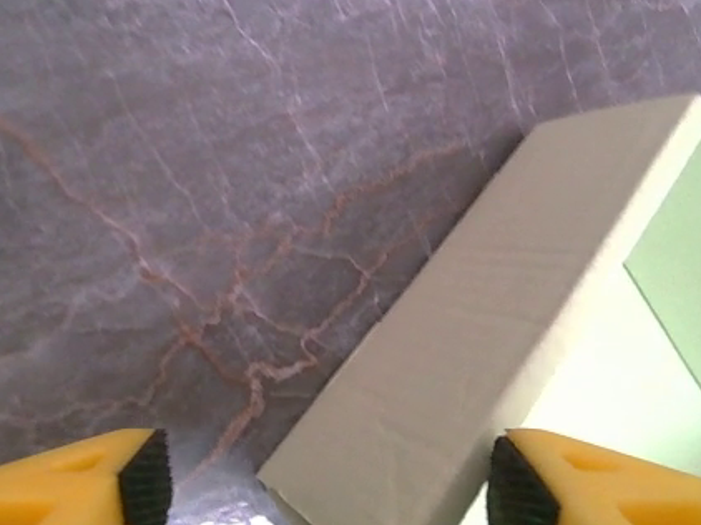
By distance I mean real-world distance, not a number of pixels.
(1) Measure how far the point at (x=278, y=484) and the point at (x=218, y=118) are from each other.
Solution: 6.5cm.
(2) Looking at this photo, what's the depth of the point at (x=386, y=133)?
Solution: 13.3cm.
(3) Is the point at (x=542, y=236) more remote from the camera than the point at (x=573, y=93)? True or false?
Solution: False.
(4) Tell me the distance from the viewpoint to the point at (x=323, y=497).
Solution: 10.7cm.
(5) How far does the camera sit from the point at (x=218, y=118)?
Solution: 11.3cm.
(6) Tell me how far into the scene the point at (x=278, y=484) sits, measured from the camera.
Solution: 11.6cm.
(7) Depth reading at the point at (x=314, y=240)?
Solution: 12.6cm.
